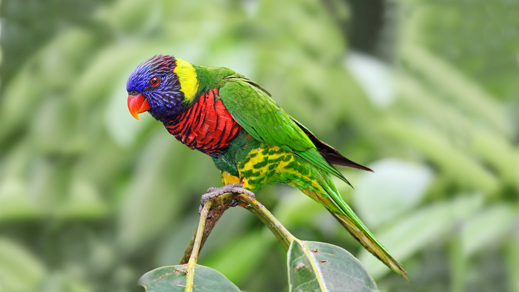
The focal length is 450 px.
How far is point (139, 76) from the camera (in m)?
0.326
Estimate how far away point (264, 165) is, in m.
0.358
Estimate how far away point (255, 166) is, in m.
0.355
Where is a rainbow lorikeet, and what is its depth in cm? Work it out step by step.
Location: (244, 134)
Edge pixels: (138, 65), (406, 277)
Apparent size = sqrt((406 - 138)^2 + (277 - 65)^2) = 342 px
Physical size ≈ 26.5 cm
Distance = focal length * physical size / apparent size = 450 * 26.5 / 342 = 34.9 cm
